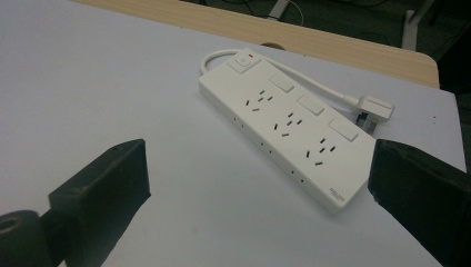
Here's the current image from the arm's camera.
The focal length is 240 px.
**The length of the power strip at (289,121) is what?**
About 0.210 metres

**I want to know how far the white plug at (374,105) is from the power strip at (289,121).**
About 0.094 metres

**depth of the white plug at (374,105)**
About 0.260 metres

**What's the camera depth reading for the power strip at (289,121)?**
About 0.262 metres

